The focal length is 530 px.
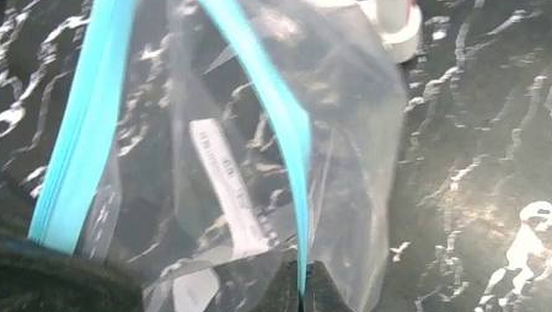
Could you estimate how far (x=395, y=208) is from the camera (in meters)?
0.381

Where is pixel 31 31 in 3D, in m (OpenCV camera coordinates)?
(-0.218, -0.110, 0.500)

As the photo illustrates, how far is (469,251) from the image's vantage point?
1.185 ft

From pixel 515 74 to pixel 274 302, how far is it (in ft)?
1.097

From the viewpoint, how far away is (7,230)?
0.453 feet

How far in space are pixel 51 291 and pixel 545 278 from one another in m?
0.320

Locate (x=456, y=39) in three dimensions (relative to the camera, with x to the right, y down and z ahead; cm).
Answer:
(13.4, -8.6, 39.6)

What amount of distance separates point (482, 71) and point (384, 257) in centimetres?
15.3

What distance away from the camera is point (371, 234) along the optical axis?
379 mm

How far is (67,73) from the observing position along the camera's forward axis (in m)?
0.480

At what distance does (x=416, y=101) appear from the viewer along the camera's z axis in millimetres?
394

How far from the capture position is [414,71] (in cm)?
39.9

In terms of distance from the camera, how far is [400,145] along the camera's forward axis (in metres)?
0.390

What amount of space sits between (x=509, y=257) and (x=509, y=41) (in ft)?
0.514

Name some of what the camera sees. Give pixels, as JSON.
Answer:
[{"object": "white label", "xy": [226, 181]}]

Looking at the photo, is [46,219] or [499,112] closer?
[46,219]

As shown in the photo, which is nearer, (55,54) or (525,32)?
(525,32)

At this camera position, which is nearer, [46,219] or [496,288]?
[46,219]
